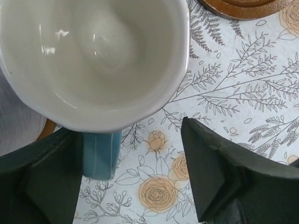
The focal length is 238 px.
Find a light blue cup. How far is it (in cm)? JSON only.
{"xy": [92, 42], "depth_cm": 11.4}
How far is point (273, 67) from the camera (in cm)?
21.5
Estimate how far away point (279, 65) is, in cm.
21.5
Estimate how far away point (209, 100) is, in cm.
22.2
